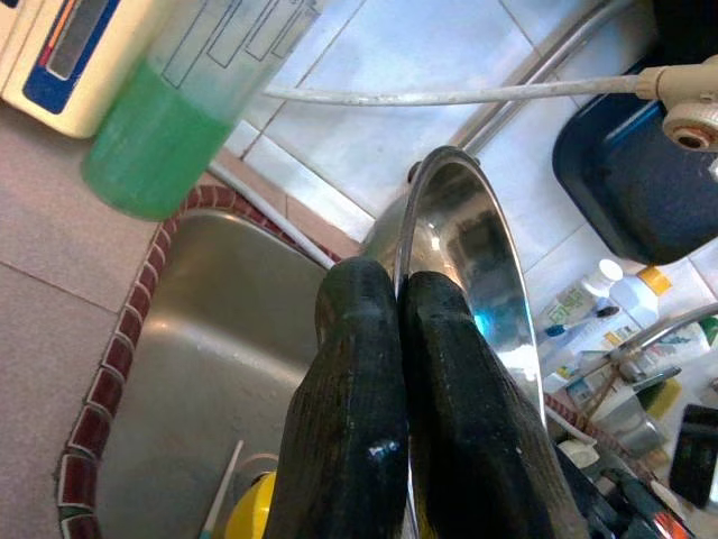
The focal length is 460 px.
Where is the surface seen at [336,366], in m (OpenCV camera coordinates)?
(-0.004, 0.014, 0.064)

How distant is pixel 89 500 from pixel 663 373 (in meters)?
0.746

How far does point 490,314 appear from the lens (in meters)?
0.222

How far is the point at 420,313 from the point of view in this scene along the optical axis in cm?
8.3

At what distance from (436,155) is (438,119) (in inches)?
12.72

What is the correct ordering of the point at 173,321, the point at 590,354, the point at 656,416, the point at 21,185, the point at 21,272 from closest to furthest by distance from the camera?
the point at 21,272
the point at 21,185
the point at 173,321
the point at 590,354
the point at 656,416

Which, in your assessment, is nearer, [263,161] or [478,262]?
[478,262]

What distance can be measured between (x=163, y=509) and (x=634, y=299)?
56.8 cm

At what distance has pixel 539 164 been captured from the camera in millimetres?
511

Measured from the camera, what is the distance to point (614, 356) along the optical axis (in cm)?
70.4

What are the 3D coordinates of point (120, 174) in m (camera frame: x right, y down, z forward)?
(-0.137, -0.054, 0.255)

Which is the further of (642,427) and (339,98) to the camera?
(642,427)

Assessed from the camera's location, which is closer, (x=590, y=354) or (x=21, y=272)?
(x=21, y=272)

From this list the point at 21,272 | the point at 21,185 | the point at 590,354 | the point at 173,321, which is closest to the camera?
the point at 21,272

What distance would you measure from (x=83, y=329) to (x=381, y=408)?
7.54 inches

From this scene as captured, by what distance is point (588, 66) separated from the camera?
452 millimetres

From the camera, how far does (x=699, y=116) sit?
285mm

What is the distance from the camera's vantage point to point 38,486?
148 millimetres

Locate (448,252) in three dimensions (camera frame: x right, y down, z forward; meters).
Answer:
(0.039, -0.008, 0.207)

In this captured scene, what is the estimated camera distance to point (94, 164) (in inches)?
10.07

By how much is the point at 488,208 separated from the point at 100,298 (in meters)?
0.189

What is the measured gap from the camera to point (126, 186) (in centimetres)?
25.9

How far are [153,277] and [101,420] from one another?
0.095 m
